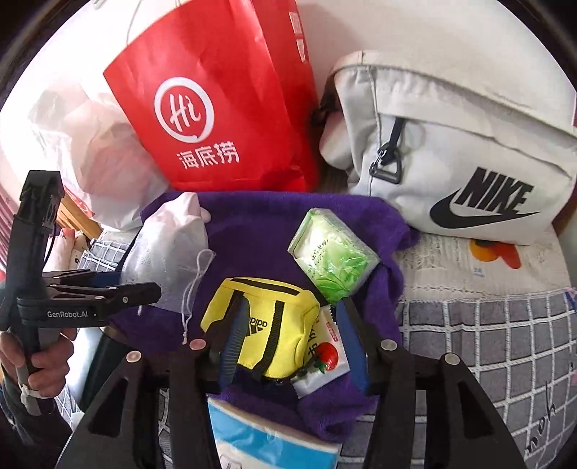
### What's the distance from my viewpoint to the point at (253, 125)?
0.191m

### Checking: how far is the point at (330, 59) from my camera right now?
0.203m

### Depth reading at the point at (174, 283)?
0.209m

### What distance separates the point at (302, 204) from the camera?
0.235m

### How far back from the lens is the point at (423, 166)?
0.162m

### What's the camera depth reading for the point at (387, 358)?
0.067m

### Has the point at (453, 338) got more than 0.08m of space between it and the camera? True or false?
True

### Quick check: how far is the point at (253, 125) from the point at (330, 59)?
0.144m

